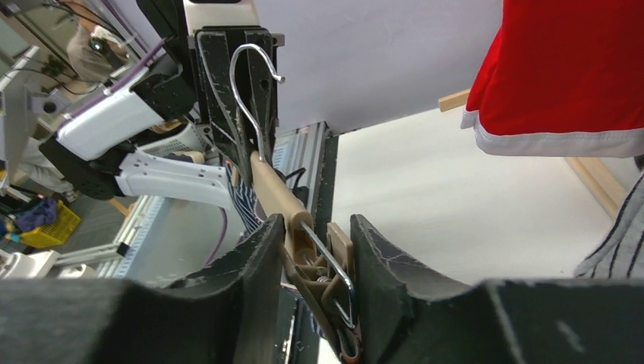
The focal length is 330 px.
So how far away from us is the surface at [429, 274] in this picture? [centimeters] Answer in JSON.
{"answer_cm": 8.0}

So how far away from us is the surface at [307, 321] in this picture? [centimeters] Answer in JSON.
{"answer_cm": 49.8}

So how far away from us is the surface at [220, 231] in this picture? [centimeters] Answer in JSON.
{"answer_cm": 71.3}

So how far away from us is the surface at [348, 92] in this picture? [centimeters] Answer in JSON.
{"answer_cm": 74.8}

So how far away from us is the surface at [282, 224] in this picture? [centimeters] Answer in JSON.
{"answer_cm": 13.4}

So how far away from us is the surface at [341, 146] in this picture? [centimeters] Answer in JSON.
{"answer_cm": 73.3}

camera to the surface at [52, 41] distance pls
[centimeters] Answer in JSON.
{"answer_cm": 398.4}

